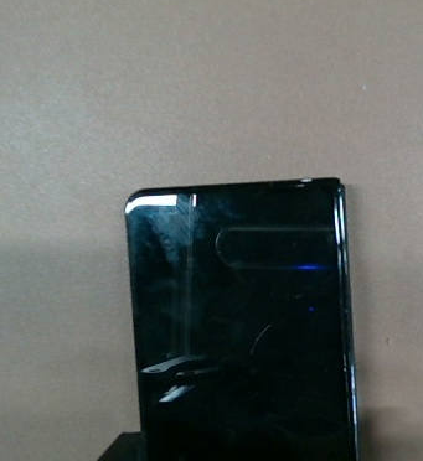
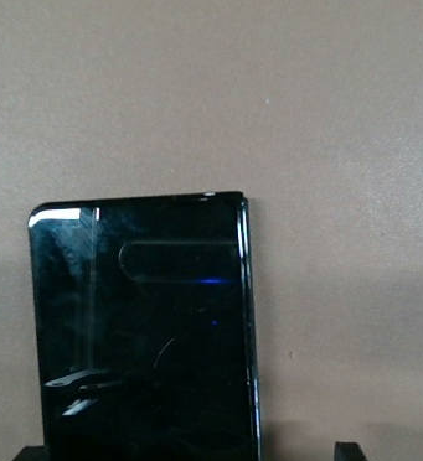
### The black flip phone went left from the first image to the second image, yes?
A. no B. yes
B

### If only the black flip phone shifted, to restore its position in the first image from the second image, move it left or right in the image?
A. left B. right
B

